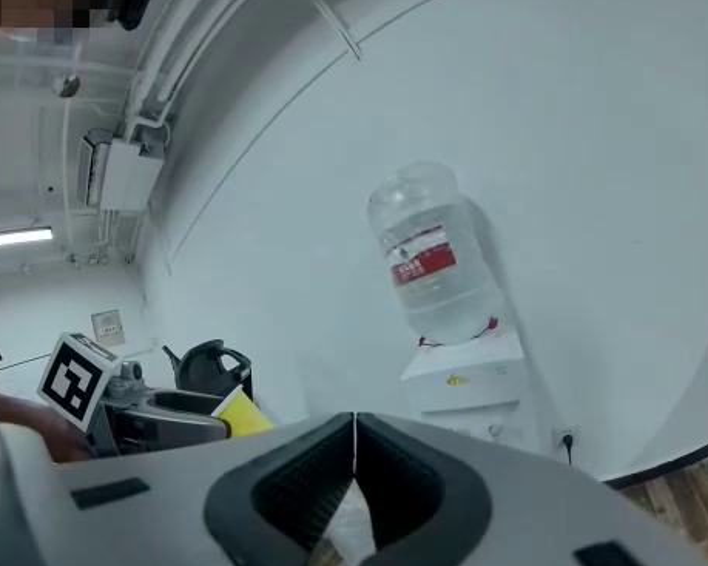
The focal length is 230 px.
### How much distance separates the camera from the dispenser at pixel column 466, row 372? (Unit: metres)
Around 0.449 metres.

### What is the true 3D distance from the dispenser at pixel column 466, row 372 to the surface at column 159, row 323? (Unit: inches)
Around 134.0 inches.

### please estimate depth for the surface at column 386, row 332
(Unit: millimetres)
Around 855 millimetres.

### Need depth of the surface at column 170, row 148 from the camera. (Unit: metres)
Around 1.662 metres.

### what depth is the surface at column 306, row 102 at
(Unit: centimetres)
Around 93.1 centimetres.

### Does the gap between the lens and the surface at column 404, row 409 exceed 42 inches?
No.

